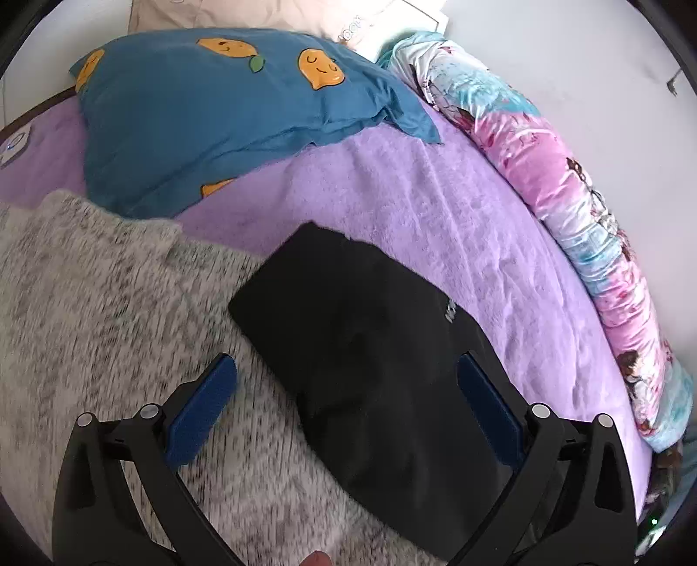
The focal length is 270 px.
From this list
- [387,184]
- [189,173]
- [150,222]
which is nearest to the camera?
[150,222]

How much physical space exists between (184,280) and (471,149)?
28.55 inches

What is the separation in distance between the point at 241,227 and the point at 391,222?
0.571 feet

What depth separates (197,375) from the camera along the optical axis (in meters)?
0.103

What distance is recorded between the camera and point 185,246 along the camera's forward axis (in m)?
0.142

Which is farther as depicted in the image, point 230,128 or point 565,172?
point 565,172

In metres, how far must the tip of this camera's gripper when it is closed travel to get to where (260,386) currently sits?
0.044

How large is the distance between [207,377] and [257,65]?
36.9cm

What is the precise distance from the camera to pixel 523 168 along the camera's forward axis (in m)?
0.544

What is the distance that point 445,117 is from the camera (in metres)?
0.642

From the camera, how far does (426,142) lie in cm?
49.0

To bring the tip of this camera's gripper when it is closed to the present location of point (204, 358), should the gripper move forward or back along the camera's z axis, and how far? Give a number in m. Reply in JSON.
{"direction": "back", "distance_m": 0.022}

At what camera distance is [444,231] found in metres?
0.351

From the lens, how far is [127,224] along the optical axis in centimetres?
12.6

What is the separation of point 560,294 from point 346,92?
22.99 inches

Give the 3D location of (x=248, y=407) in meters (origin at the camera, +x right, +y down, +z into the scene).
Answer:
(-0.044, 0.055, 0.107)

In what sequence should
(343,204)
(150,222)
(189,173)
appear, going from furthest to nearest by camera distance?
(343,204) > (189,173) > (150,222)

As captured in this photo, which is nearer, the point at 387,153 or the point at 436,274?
the point at 436,274

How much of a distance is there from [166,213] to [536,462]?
0.278 meters

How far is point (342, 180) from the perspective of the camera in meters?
0.319

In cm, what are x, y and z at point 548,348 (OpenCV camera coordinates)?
(32.8, 10.4, 33.9)

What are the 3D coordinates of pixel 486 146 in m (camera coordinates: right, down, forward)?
(0.384, -0.380, 0.594)

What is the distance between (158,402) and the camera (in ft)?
0.288

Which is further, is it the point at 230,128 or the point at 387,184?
the point at 387,184

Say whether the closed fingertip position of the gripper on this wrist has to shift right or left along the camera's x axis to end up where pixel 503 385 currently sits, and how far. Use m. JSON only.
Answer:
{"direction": "right", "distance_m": 0.054}

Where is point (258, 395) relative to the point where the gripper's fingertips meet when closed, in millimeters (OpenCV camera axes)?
(-40, 16, -19)

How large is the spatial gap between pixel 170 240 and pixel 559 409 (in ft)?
1.681
